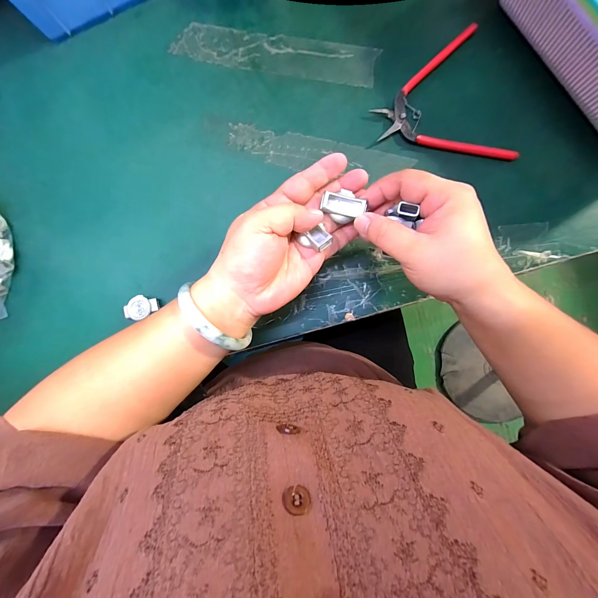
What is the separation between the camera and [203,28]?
31.7cm

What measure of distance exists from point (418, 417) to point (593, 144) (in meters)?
0.34

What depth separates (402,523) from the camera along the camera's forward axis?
13.2 centimetres

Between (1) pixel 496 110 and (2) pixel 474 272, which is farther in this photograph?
(1) pixel 496 110

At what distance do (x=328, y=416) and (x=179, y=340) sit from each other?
0.378ft

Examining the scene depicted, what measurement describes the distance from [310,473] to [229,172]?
11.60 inches

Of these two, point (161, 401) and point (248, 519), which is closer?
point (248, 519)

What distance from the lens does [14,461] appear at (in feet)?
0.53

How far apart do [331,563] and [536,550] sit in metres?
0.09

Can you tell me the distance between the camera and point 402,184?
20.1cm

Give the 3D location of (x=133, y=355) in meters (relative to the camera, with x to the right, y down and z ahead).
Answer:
(-0.117, 0.040, 0.199)

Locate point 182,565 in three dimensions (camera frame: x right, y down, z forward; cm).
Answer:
(-4.9, 11.2, 11.7)

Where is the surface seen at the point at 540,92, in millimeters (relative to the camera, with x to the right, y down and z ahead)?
(248, -212, 287)

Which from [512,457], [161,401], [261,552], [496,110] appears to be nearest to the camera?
[261,552]

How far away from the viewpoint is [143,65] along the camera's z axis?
0.32 metres

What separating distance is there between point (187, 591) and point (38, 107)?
1.567 feet

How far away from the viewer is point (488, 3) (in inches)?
11.35

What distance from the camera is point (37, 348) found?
0.33 metres

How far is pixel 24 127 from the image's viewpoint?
1.069ft

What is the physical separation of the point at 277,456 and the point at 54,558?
0.10m

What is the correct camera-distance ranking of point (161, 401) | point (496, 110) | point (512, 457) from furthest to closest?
point (496, 110) > point (161, 401) > point (512, 457)

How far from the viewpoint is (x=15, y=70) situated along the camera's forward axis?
326 mm

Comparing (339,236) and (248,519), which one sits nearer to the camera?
(248,519)
